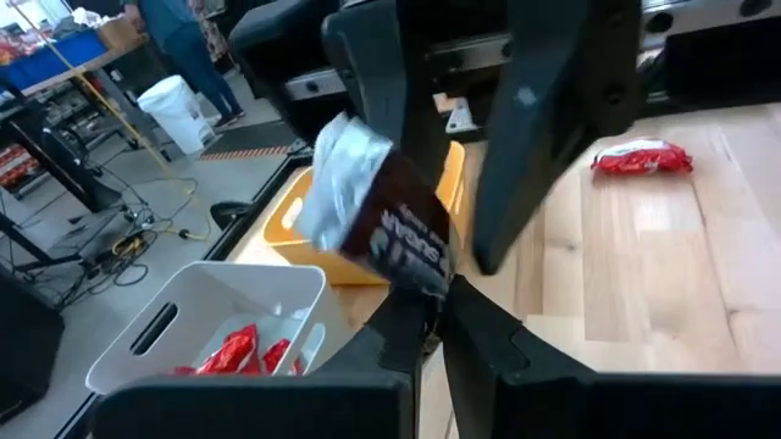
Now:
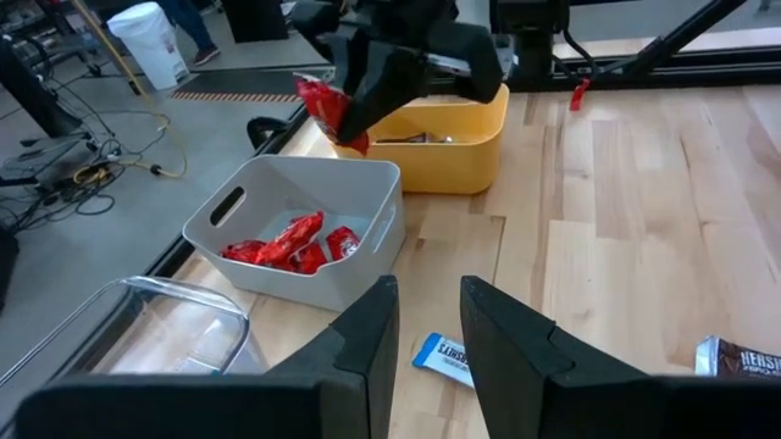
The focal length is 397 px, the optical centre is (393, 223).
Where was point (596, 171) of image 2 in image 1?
[584, 239]
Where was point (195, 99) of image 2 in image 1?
[220, 159]
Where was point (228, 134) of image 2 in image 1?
[250, 190]
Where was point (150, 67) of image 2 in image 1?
[178, 135]
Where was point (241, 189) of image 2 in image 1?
[173, 306]
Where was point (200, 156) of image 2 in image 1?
hidden
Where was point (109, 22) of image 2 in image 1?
[138, 100]
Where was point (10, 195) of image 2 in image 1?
[57, 274]
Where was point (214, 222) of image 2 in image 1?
[139, 351]
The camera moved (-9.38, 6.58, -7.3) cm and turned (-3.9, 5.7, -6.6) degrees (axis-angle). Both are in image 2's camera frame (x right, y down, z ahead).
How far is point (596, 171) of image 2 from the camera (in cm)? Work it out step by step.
In image 1: (584, 239)
Lens distortion: small
With the camera's turn undone = (584, 239) rotated by (3.9, -5.7, 6.6) degrees = (536, 231)
Disparity in x = 536 - 596 = -60 px
Pixels from centre = 536 - 393 = 143 px
Depth = (focal length * move right - pixels from centre * move ahead) / disparity = (397 * (-9.38) - 143 * (-7.3)) / (-60) = (-3723.86 - (-1043.9)) / (-60) = -2679.96 / (-60) = 44.7 cm
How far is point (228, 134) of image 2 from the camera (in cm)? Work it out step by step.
In image 1: (250, 190)
Lens distortion: small
With the camera's turn undone = (250, 190) rotated by (3.9, -5.7, 6.6) degrees = (209, 141)
Disparity in x = 209 - 228 = -19 px
Pixels from centre = 209 - 393 = -184 px
Depth = (focal length * move right - pixels from centre * move ahead) / disparity = (397 * (-9.38) - (-184) * (-7.3)) / (-19) = (-3723.86 - 1343.2) / (-19) = -5067.06 / (-19) = 266.7 cm
